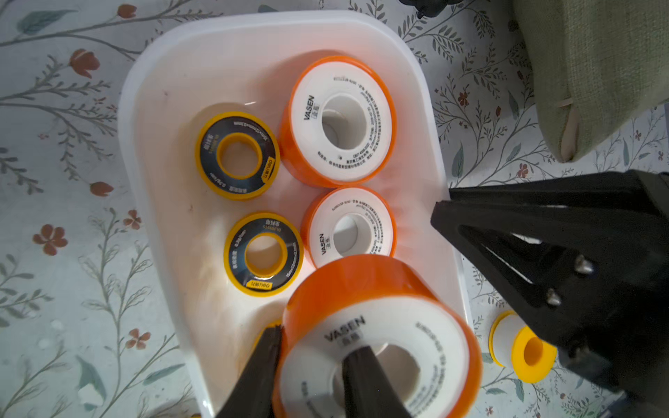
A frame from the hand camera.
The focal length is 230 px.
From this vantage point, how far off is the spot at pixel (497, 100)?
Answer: about 9.3 in
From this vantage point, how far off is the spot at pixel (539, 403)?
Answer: about 11.0 in
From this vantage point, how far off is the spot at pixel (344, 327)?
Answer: about 2.7 in
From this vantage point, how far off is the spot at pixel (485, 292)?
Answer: about 9.5 in
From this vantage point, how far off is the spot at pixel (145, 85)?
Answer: about 4.2 in
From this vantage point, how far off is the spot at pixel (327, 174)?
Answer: about 5.6 in
